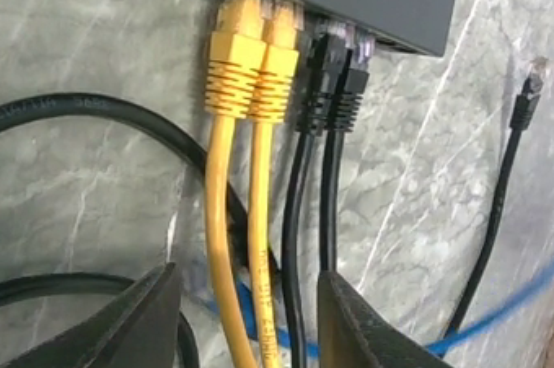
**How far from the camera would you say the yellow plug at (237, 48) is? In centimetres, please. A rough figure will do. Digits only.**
17

